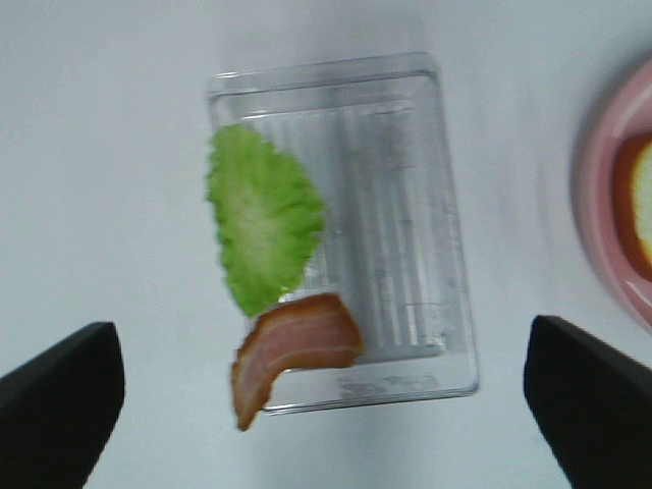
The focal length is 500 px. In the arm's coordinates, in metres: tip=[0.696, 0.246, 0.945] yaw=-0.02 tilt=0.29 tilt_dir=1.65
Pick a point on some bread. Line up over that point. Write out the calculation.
Bread: pixel (633, 168)
Spot straight below the gripper: (326, 244)
Offset right in the image ≈ 0.189 m
Offset up in the image ≈ 0.055 m
Image right, in the arm's axes = (cos(yaw), sin(yaw)) = (cos(-0.02), sin(-0.02)) = (1.000, -0.020)
Image up, in the arm's axes = (-sin(yaw), cos(yaw)) = (0.020, 1.000)
Move = offset right × image right + offset up × image up = 0.189 × (1.000, -0.020) + 0.055 × (0.020, 1.000) = (0.190, 0.051) m
Target = tip + move = (0.696, 0.246) + (0.190, 0.051) = (0.886, 0.297) m
Distance to move = √(0.190² + 0.051²) = 0.197 m
Lined up already (within 0.02 m)? 0.197 ≥ 0.02, so no
